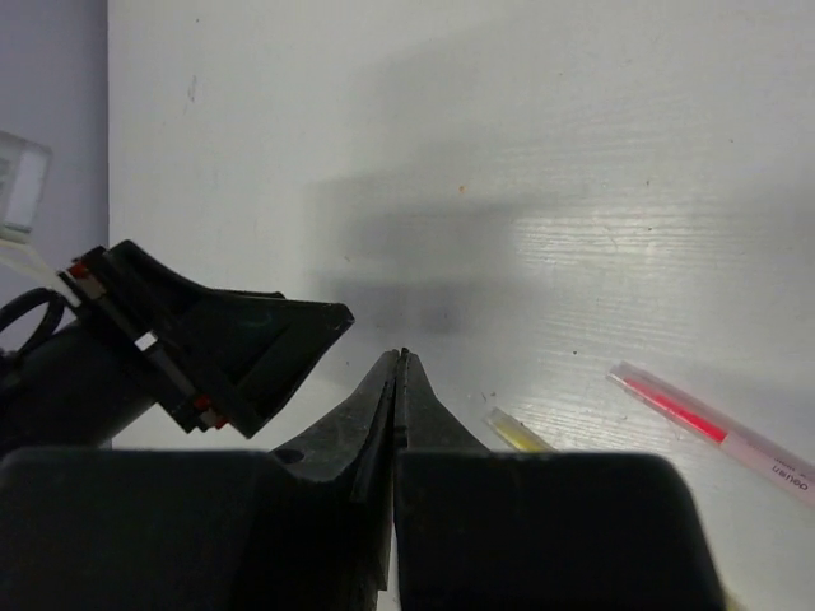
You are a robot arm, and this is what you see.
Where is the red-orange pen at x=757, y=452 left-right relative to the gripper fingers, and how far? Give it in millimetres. That's 142 millimetres to the right.
